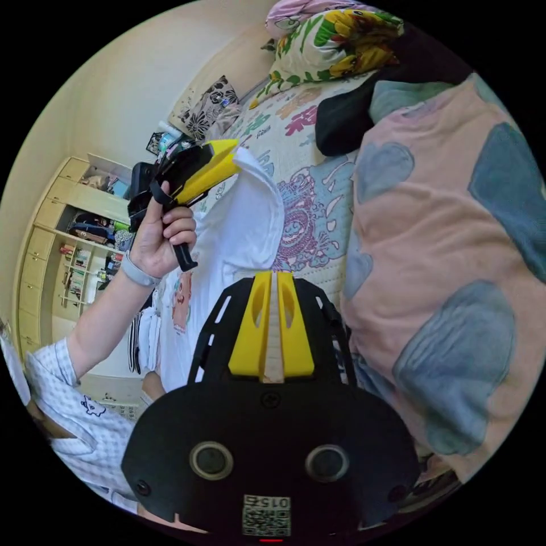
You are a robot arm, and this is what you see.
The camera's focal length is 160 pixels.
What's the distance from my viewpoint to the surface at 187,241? 207mm.
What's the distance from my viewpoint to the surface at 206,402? 42mm.
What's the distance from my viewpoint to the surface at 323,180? 187mm.
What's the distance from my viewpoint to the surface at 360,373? 101mm.
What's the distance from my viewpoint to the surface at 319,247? 172mm.
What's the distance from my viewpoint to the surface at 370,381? 88mm.
